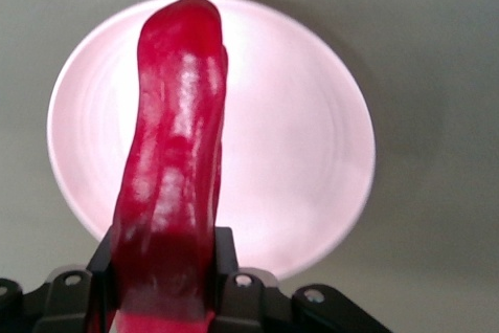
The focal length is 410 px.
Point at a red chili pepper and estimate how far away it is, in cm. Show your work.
Pixel: (162, 247)
Endpoints: (124, 173), (219, 180)
Span in the image = sqrt((219 - 124)**2 + (180 - 173)**2) = 95 px
Actual span ~ 2.9 cm
Distance from the camera = focal length * actual span / span in the image = 410 * 2.9 / 95 = 12.5 cm
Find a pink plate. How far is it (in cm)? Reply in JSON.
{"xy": [299, 142], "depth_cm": 25.2}
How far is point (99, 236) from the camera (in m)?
0.279
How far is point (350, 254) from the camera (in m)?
0.287
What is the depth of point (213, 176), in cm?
12.3
